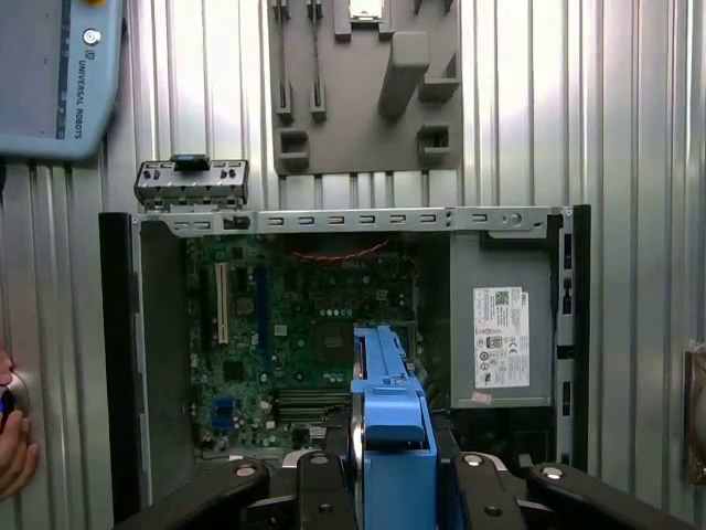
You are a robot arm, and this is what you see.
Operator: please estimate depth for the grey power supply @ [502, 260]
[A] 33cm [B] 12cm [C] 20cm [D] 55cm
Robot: A
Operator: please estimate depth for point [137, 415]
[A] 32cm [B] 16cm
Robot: A
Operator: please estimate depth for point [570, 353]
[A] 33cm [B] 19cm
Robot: A
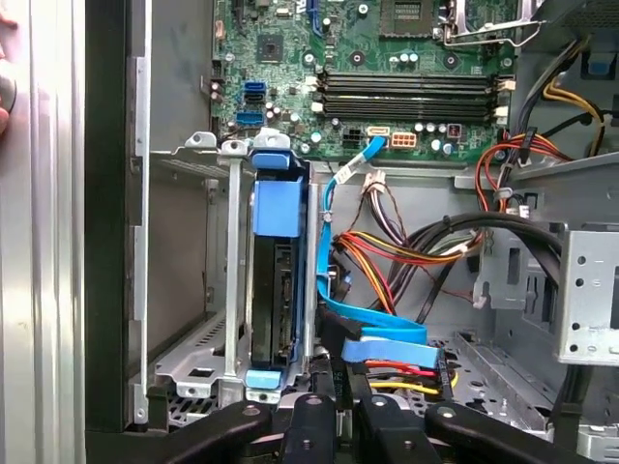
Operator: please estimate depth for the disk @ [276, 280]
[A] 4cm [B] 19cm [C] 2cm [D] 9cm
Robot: B
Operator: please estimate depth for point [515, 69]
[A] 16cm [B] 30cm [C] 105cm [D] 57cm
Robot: B
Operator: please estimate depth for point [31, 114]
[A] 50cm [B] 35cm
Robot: B
